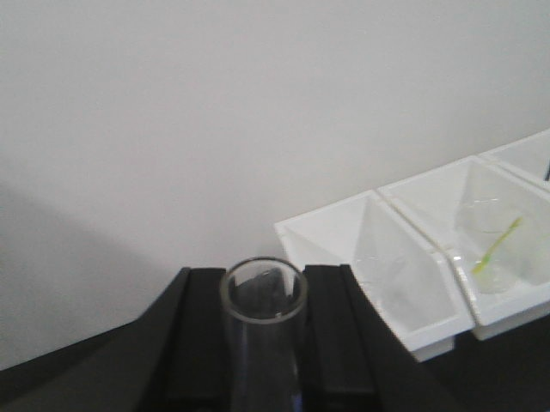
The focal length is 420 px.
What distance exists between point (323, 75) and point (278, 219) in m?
0.233

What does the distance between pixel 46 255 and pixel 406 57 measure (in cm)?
59.6

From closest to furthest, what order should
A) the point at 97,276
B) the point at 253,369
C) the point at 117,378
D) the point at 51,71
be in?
the point at 117,378 < the point at 253,369 < the point at 51,71 < the point at 97,276

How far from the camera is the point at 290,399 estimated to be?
9.0 cm

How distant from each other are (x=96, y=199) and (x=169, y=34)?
0.820ft

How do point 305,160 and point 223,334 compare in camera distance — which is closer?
point 223,334

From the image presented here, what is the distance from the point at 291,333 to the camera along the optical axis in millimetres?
91

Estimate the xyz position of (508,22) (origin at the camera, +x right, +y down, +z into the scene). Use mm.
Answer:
(352, -250, 633)

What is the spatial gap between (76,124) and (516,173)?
61.6cm

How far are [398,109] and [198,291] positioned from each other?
605 mm

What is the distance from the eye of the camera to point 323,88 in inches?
24.09

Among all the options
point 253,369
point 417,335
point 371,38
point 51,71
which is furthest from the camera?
point 371,38

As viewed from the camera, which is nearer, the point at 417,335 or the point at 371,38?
the point at 417,335

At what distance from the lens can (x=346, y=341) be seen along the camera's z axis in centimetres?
8.4

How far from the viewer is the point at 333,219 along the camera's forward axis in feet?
2.056

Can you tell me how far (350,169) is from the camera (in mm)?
673

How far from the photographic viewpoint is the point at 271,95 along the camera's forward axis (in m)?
0.599

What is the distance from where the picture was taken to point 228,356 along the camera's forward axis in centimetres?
8.6

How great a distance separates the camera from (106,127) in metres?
0.568

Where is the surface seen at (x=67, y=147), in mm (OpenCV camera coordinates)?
(-271, -58, 566)

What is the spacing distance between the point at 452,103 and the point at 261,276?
0.651 meters

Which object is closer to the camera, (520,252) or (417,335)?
(417,335)

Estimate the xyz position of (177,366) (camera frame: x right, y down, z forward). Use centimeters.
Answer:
(-1.7, 3.3, 8.0)
